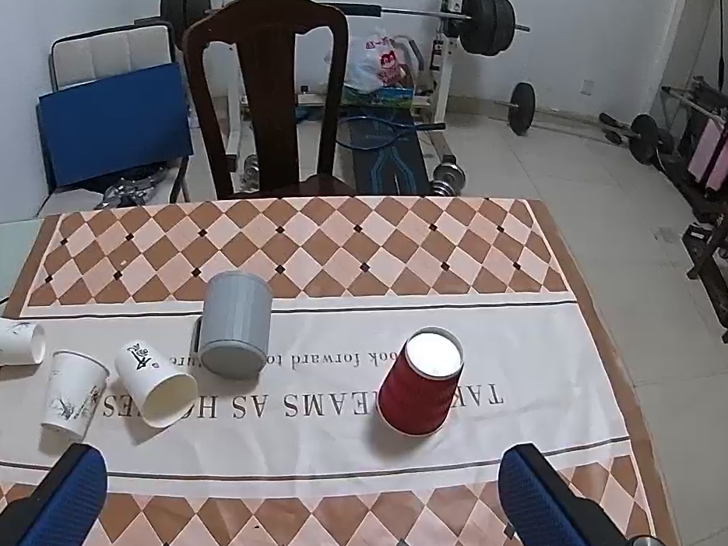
If someone at the camera is told to take the rightmost of the two, which do they pick, the grey cup at pixel (234, 336) or the red cup at pixel (420, 382)? the red cup
A guess about which side of the grey cup at pixel (234, 336) the red cup at pixel (420, 382) is on turned out incorrect. Which side was guessed, right or left? left
